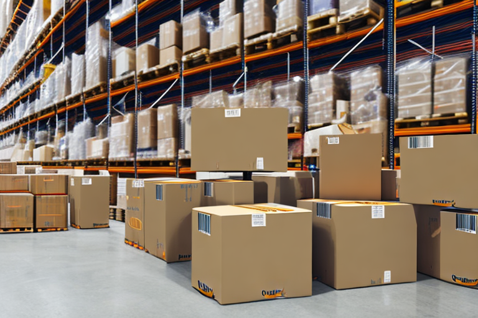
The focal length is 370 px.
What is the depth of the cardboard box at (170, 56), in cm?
491.8
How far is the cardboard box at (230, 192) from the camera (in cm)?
264.5
